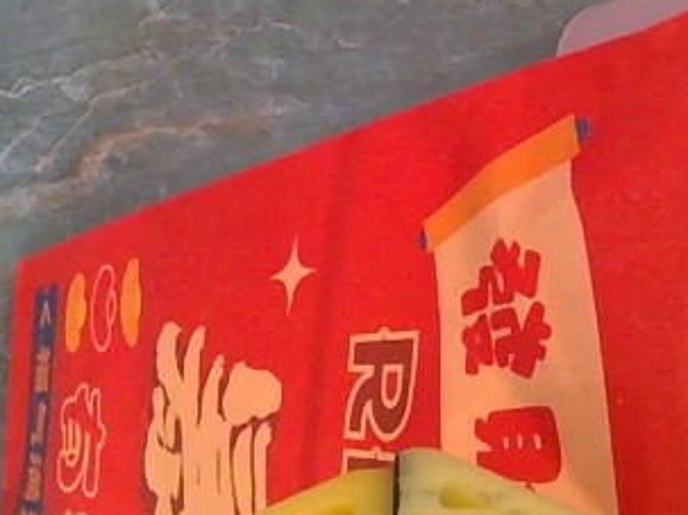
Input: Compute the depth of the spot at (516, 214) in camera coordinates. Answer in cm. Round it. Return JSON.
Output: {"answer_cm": 11}
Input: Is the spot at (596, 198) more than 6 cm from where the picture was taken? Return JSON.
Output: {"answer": true}
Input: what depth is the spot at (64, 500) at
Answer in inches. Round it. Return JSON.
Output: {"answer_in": 10}
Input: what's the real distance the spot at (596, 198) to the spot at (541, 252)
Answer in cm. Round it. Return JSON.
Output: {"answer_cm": 1}
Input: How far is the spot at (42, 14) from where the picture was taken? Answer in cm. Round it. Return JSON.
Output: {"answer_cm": 33}
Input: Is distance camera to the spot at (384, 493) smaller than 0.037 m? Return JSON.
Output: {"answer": false}
